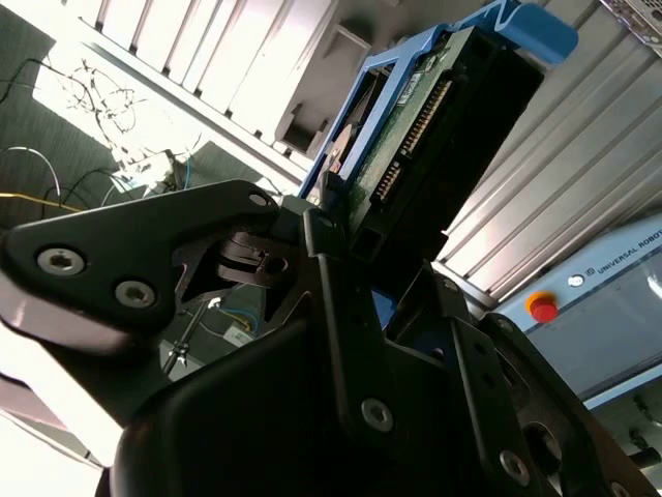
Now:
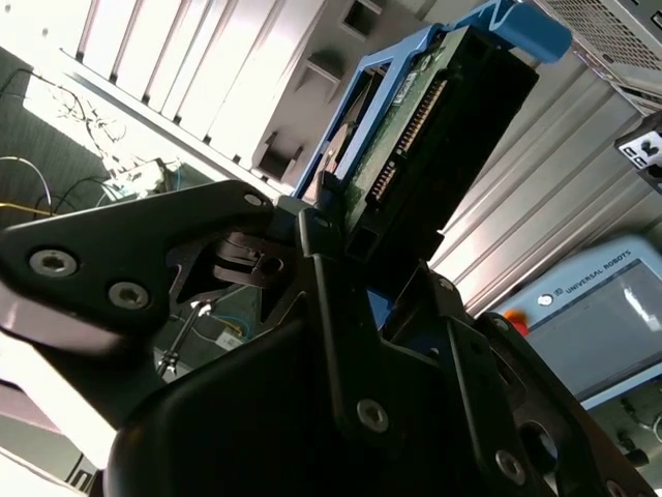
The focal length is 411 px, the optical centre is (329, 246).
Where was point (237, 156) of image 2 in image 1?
[258, 132]
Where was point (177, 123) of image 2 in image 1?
[198, 96]
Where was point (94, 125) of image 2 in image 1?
[103, 116]
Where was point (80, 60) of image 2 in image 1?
[99, 30]
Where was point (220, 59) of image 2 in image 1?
[244, 27]
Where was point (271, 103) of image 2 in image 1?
[296, 73]
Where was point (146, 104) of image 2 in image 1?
[166, 76]
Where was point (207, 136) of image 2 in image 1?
[228, 110]
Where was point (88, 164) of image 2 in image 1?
[97, 155]
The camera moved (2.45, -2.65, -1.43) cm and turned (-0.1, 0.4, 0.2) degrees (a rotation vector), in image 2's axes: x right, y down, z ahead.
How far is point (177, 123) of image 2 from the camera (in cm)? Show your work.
Match in image 1: (198, 96)
Lens distortion: small
Without the rotation = (198, 96) rotated by (0.1, -0.4, -0.2) degrees = (194, 95)
Shift in y = 95 − 123 = -28 px
Pixels from centre = 95 − 246 = -151 px
Depth = (focal length × move down − pixels from centre × move ahead) / shift = (411 × (-2.65) − (-151) × (-1.43)) / (-28) = (-1089.15 − 215.93) / (-28) = -1305.08 / (-28) = 46.6 cm
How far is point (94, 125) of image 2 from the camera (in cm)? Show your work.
Match in image 1: (103, 116)
Lens distortion: small
Without the rotation = (103, 116) rotated by (0.1, -0.4, -0.2) degrees = (99, 116)
Shift in y = 116 − 125 = -9 px, too small to triangulate
Estimated depth ≈ 133.8 cm
